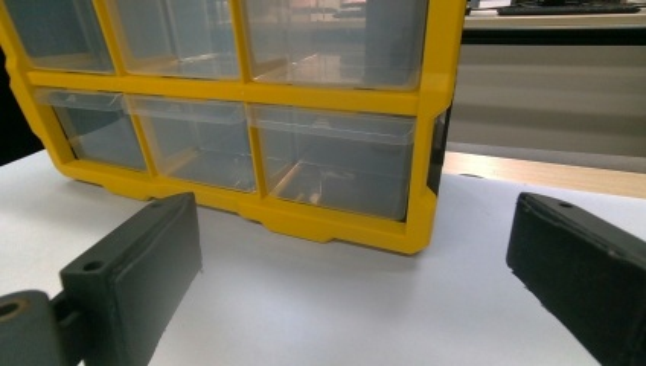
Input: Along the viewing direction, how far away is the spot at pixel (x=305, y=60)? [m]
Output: I'd say 0.210 metres.
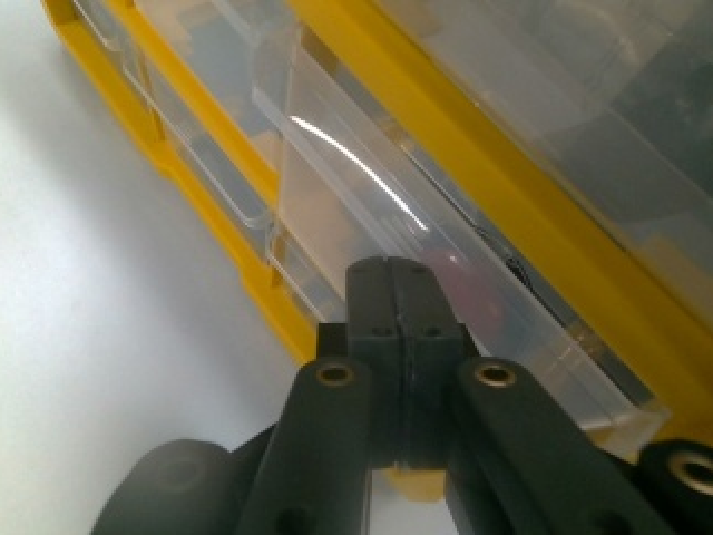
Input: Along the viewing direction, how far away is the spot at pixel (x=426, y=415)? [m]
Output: I'd say 0.085 metres.
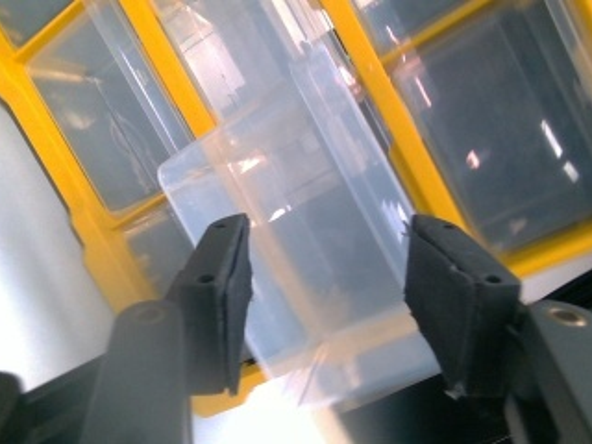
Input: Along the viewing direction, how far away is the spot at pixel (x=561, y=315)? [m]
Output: I'd say 0.068 metres.
